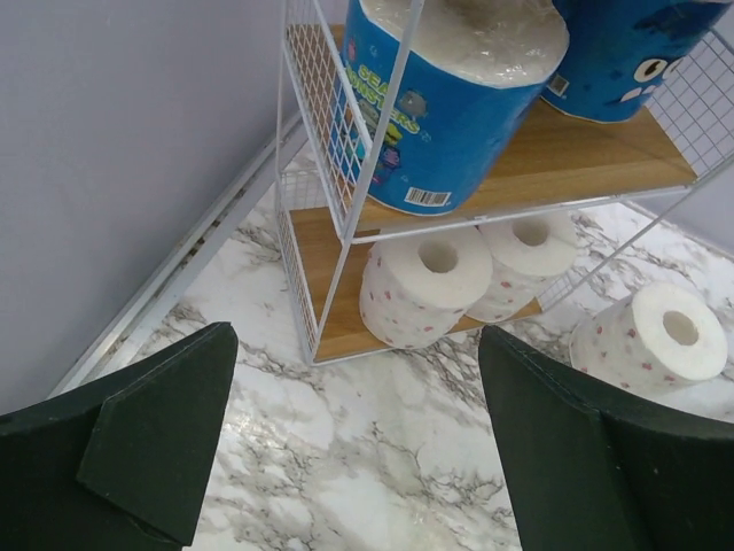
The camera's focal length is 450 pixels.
If the blue roll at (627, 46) were pushed to the right in the image, would it end up nearer the photo's centre?

No.

To slide the barcode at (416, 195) away from the blue roll, which way do I push it, left or right, from the camera's view?

Left.

In a coordinate system for this image where y increases upward, would the barcode get a lower y value than the blue roll?

Yes.

